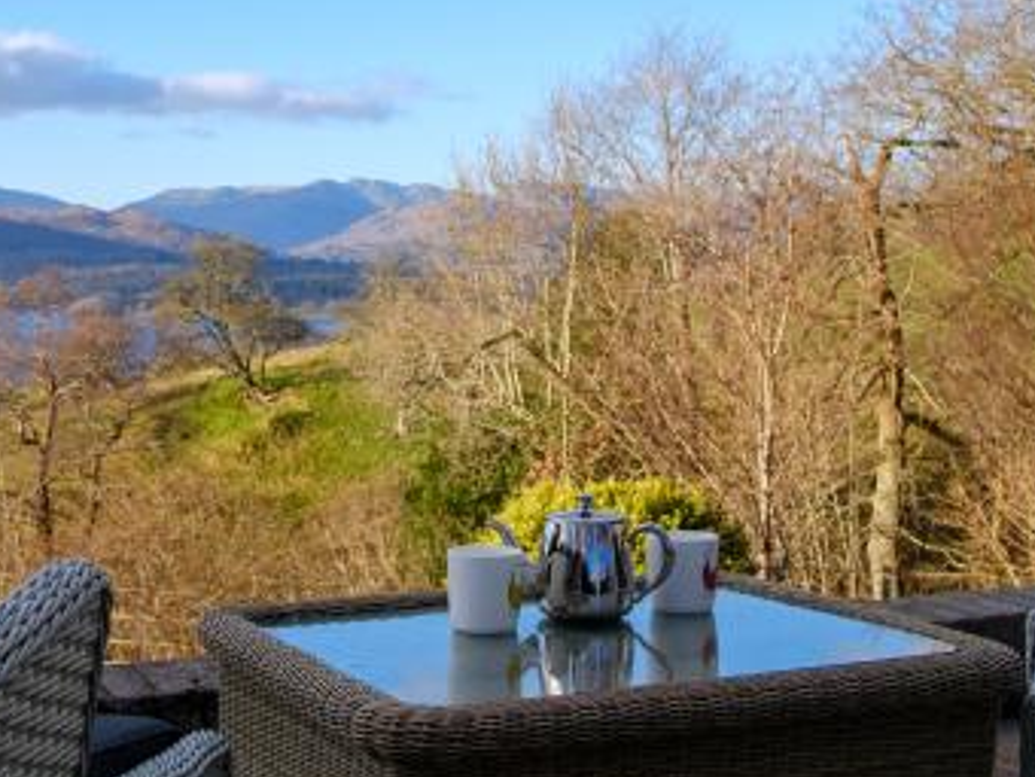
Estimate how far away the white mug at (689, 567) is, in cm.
272.1
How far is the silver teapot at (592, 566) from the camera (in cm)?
260.4
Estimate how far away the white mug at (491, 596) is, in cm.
257.8
